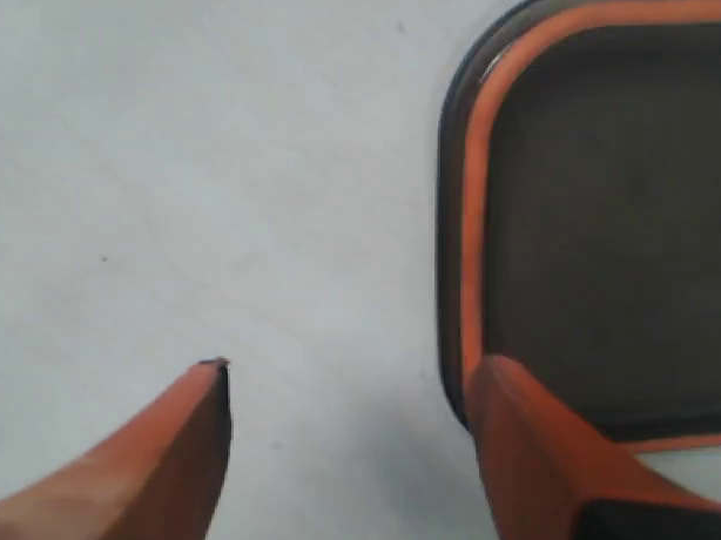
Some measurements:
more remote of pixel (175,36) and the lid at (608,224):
The lid at (608,224).
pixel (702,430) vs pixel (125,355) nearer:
Pixel (125,355).
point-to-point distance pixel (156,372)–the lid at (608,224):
5.7 inches.
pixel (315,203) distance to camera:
6.6 inches.
